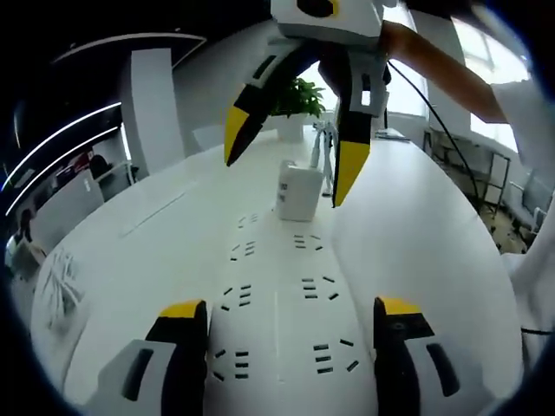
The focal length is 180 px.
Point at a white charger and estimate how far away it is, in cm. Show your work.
Location: (297, 189)
Edges: (277, 188), (318, 195)
Span in the image = sqrt((318 - 277)**2 + (195 - 188)**2) = 42 px
True span ~ 3.7 cm
Depth = focal length * true span / span in the image = 180 * 3.7 / 42 = 15.9 cm
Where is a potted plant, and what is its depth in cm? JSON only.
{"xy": [299, 95], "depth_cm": 69.3}
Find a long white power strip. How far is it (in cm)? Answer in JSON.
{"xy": [277, 295], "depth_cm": 10.7}
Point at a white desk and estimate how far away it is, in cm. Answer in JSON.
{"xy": [434, 251], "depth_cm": 14.6}
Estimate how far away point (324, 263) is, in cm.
12.9
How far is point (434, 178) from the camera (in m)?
0.31
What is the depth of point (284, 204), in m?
0.16
